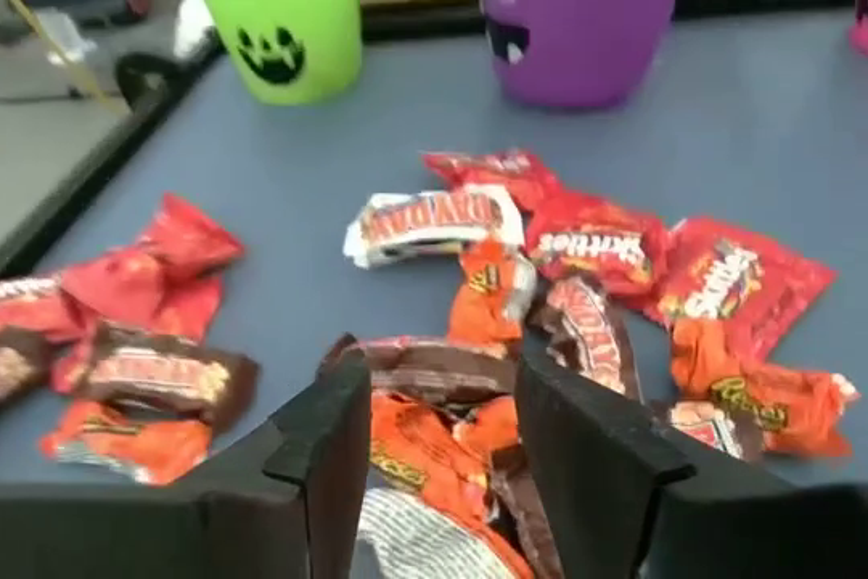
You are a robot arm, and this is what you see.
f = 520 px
> Would a robot be mistaken if it reported that the orange-red candy packet at (794,401) appears left of the orange candy bar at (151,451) in the camera image?
Yes
> If the arm on the image's left takes whichever of the two is further left, which does it take, the orange candy bar or the orange-red candy packet at (794,401)?
The orange candy bar
